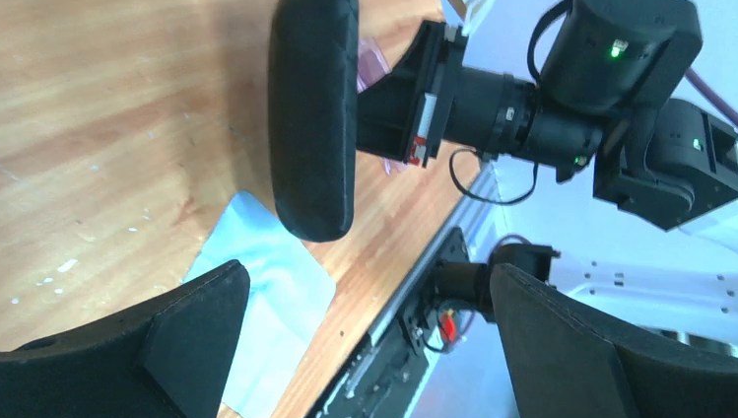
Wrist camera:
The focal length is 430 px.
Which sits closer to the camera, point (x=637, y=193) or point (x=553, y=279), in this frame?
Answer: Closer: point (x=637, y=193)
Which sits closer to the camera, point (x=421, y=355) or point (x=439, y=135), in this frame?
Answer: Closer: point (x=439, y=135)
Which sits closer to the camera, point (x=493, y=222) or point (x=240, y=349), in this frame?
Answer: Closer: point (x=240, y=349)
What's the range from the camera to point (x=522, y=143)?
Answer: I'd estimate 0.297 metres.
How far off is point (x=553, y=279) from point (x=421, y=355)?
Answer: They're about 0.181 metres apart.
